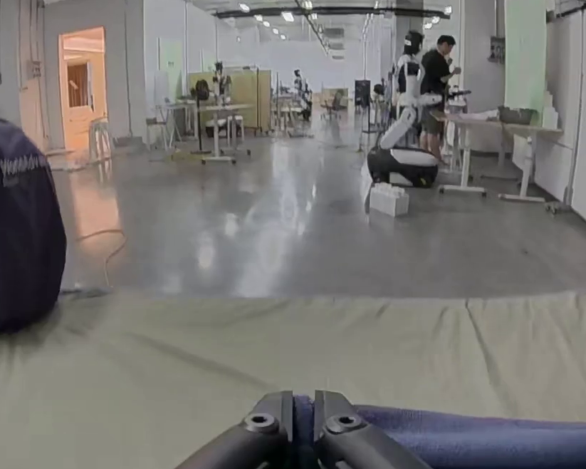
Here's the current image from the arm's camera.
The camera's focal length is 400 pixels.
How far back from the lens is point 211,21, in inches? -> Around 263.8 inches
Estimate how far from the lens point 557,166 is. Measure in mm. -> Around 3240 millimeters
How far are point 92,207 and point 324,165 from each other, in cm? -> Around 268.8 centimeters
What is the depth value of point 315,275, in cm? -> Around 219.4 centimeters
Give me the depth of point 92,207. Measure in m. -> Around 3.568 meters
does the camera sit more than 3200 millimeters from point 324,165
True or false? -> True
